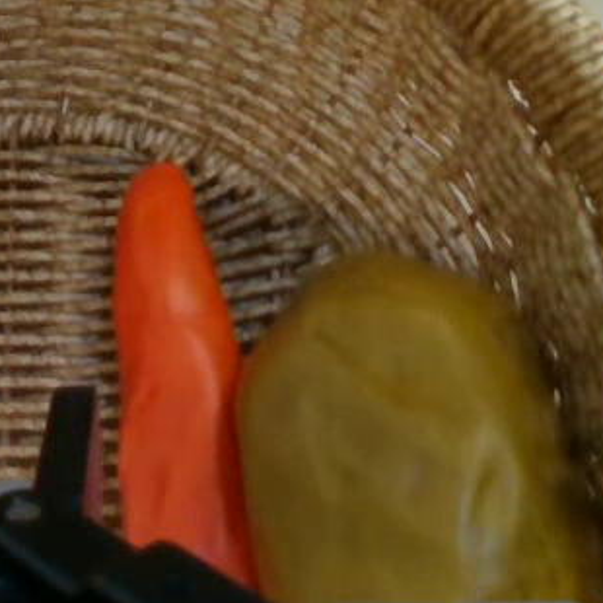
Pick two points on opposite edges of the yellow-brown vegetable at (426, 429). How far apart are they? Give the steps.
True span ≈ 5.4 cm
Endpoints: (242, 437), (555, 424)
Apparent span = sqrt((555 - 242)^2 + (437 - 424)^2) = 313 px
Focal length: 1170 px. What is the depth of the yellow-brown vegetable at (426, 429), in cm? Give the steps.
Distance = focal length * true span / apparent span = 1170 * 5.4 / 313 = 20.2 cm
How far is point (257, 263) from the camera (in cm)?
27.3
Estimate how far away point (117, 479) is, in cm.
25.5
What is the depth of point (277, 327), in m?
0.222
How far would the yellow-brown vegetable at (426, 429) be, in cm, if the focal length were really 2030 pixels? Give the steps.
Distance = focal length * true span / apparent span = 2030 * 5.4 / 313 = 35.0 cm
